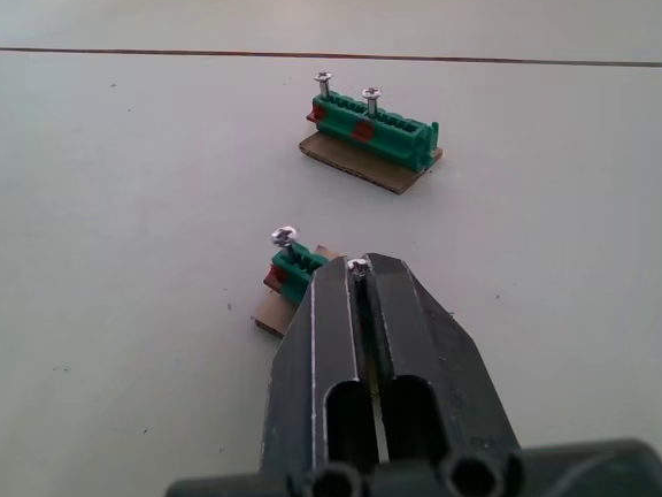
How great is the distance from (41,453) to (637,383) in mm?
139

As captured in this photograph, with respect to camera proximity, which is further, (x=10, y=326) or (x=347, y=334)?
(x=10, y=326)

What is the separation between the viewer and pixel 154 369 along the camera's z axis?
110 mm

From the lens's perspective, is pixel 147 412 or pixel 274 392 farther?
pixel 147 412

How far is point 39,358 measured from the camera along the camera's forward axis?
112 millimetres

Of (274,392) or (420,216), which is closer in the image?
(274,392)

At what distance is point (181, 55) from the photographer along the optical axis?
21.9 centimetres

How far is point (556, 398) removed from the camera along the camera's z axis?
10.5 centimetres

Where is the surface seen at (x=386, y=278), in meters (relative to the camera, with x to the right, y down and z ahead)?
(0.011, 0.006, 0.087)

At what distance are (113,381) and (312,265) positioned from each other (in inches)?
2.24

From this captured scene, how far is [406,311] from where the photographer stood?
2.96 inches

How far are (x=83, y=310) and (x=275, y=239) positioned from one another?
5.9 cm

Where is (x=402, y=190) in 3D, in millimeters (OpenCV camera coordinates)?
(24, -20, 153)

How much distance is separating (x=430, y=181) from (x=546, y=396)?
8.0 cm

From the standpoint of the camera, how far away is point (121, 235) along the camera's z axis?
14.1 centimetres

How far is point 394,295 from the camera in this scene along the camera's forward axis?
80 mm

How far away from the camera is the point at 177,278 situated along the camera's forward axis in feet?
0.426
